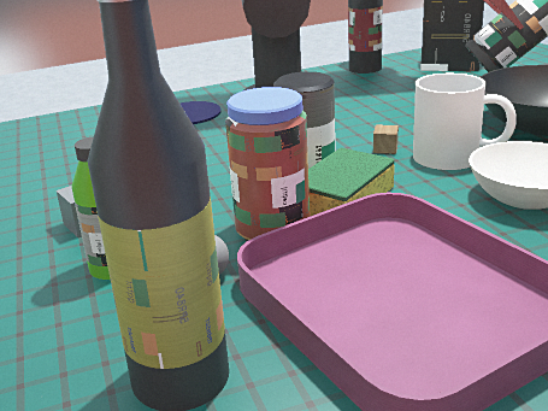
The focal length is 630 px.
> Is the cube seen at (386,139) in front of the box seen at (449,24), as seen from the camera?
yes
> What depth does the camera see the spot at (540,50) at (centimetres)? Digits only.
121.1
> Work out whether the spot at (477,56) or the spot at (129,3) is the more distant one.
spot at (477,56)
> Can you see whether the spot at (400,87) or the spot at (489,210) is farther from the camera?
spot at (400,87)
> distance the box seen at (449,24) and the cube seen at (386,139)
Give it in centimetres. Digits only.
38.4
> depth of the spot at (373,17)
Give it in centimetres. Digits only.
110.6
> Camera distance of the spot at (94,264) (centimetres)? Digits only.
60.2
